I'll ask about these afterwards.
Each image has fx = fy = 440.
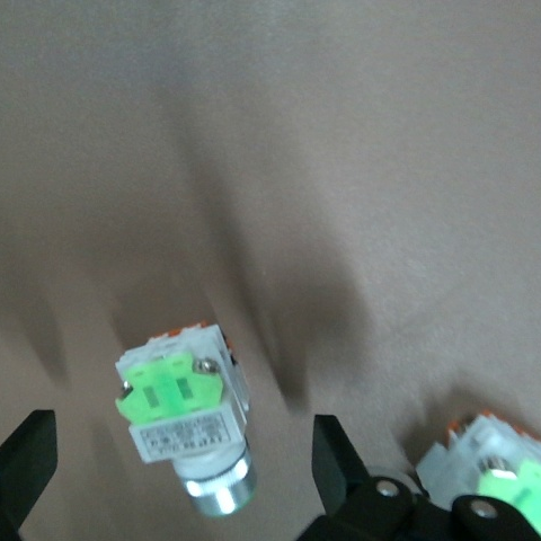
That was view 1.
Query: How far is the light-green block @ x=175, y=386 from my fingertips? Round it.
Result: About 4 cm
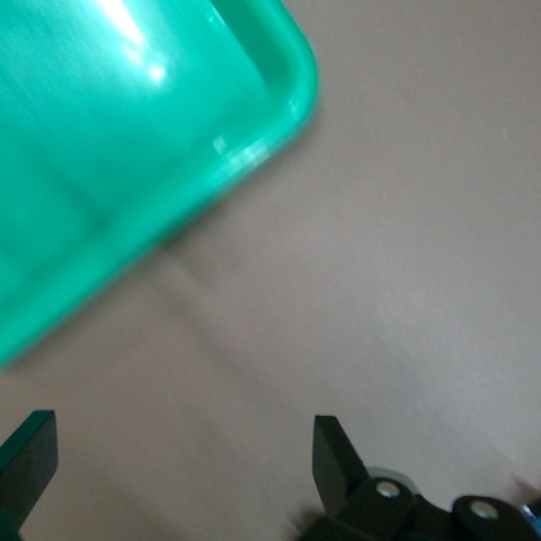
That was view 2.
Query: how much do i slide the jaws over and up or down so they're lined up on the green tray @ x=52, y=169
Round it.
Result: 8 cm left and 11 cm up
